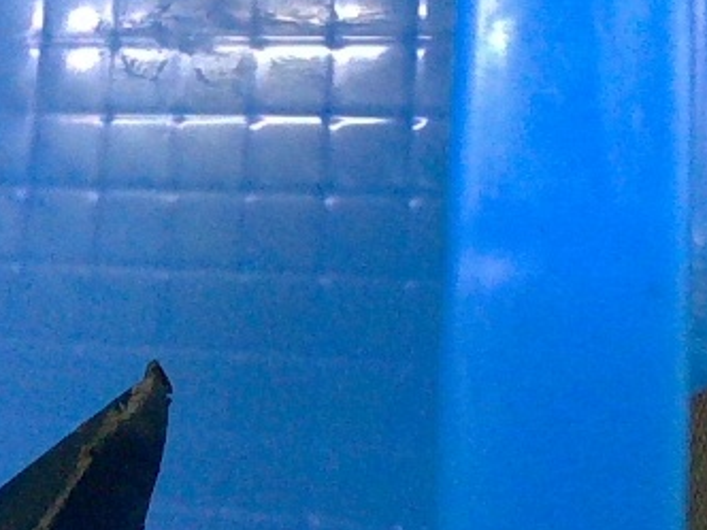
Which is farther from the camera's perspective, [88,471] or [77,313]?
[77,313]

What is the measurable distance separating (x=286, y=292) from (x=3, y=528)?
0.147 m

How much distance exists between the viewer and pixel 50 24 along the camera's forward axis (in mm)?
242

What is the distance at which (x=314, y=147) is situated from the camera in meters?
0.224

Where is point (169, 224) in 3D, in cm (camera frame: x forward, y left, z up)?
(23.2, 4.9, 1.1)

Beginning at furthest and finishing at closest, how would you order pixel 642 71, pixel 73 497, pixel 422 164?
pixel 422 164 → pixel 73 497 → pixel 642 71

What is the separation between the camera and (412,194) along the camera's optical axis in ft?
0.712

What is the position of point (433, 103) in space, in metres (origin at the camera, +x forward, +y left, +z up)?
(0.216, -0.021, 0.042)

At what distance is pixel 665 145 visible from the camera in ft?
0.201

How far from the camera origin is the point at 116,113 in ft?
0.775

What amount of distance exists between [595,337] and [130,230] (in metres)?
0.188

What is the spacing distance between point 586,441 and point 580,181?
0.020 meters

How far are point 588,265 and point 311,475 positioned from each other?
0.170 meters

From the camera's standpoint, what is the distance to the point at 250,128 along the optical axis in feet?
0.747

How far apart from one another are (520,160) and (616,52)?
11 mm

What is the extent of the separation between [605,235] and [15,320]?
210mm

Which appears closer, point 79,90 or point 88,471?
point 88,471

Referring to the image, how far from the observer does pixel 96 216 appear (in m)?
0.236

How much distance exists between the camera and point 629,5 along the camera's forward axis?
0.200ft

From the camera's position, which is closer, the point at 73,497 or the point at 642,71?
the point at 642,71

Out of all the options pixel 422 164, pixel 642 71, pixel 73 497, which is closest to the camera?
pixel 642 71

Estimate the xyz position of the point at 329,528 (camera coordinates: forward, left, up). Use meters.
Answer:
(0.221, 0.006, -0.067)

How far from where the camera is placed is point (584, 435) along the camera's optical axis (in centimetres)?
6.5
